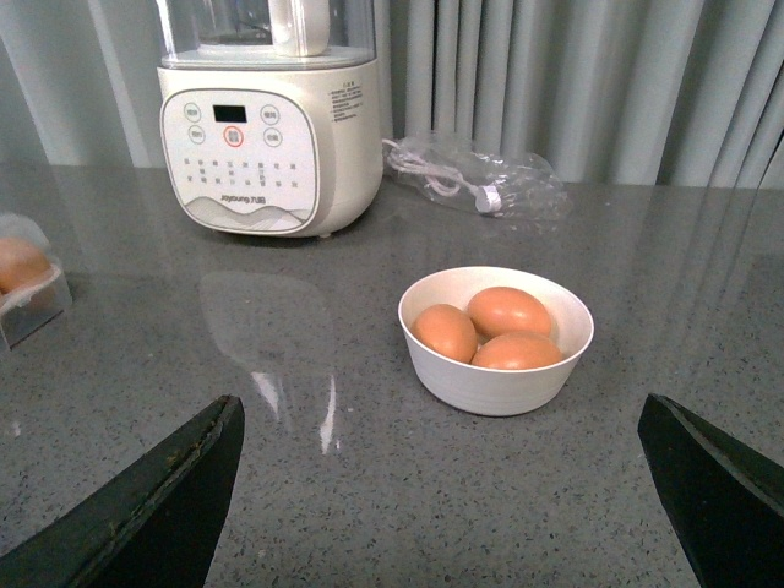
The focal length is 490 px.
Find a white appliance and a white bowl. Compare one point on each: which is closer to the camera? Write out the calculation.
White appliance: pixel (271, 128), depth ≈ 41.9 cm
White bowl: pixel (480, 391), depth ≈ 27.0 cm
Comparison: 27.0 < 41.9
Closer: white bowl
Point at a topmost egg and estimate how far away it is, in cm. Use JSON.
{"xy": [499, 309], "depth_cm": 32.4}
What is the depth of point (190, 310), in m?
0.394
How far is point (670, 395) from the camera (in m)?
0.309
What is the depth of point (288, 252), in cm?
48.4
